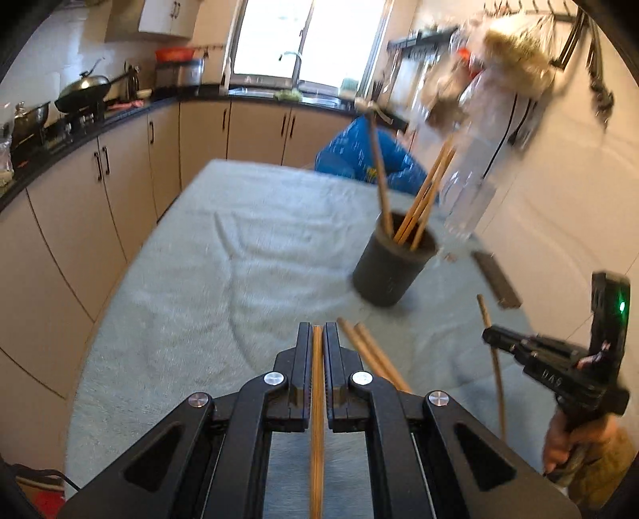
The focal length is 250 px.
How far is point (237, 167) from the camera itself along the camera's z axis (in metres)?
0.51

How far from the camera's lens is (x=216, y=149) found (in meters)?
1.36

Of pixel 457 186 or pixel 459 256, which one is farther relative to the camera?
pixel 457 186

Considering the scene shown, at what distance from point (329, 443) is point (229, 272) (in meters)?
0.23

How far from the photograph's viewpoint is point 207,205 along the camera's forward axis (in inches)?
15.06

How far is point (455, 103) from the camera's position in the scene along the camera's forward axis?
74.0cm

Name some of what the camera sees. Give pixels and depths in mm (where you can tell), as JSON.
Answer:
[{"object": "pale blue cloth", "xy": [224, 272], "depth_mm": 292}, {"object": "cup", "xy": [389, 268], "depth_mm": 270}, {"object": "bamboo chopstick", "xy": [318, 399]}]

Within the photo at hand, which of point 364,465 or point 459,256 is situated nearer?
point 364,465

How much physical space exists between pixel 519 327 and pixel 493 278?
0.405 feet

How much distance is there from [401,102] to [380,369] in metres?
1.68

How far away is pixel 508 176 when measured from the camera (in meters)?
0.56

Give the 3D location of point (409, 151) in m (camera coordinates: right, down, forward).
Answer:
(0.524, -0.654, 1.231)

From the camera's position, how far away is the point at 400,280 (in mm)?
278

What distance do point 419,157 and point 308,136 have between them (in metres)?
0.66

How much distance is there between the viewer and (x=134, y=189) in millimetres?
946

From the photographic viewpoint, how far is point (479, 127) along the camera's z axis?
57.3 cm

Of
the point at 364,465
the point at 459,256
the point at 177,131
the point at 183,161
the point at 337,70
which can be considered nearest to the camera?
the point at 364,465

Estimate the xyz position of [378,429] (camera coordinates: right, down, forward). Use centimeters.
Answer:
(1.6, 4.3, 5.3)
